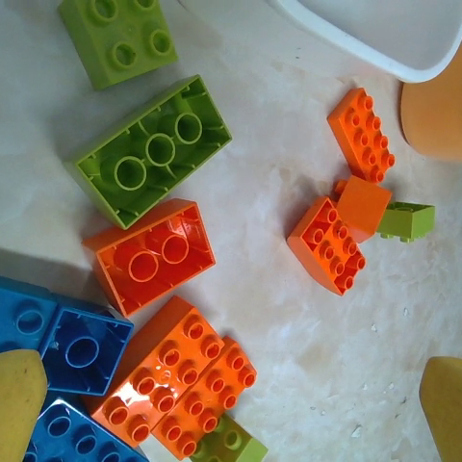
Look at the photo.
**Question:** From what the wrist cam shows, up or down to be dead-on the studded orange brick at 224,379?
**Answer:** down

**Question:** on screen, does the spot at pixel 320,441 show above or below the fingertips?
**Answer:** below

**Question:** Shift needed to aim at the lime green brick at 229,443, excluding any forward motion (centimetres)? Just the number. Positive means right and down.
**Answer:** (-0.2, 11.8)

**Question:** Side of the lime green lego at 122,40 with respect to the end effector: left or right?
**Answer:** left

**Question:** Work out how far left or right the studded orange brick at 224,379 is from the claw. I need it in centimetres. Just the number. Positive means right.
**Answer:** -0.5

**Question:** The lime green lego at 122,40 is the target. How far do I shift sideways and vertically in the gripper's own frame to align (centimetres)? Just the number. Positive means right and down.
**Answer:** (-4.1, -7.5)

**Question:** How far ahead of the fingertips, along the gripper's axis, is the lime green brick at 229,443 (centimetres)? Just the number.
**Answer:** 6.3

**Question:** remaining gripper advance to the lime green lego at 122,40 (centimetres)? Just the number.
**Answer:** 8.4

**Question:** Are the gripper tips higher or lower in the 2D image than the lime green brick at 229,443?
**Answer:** higher

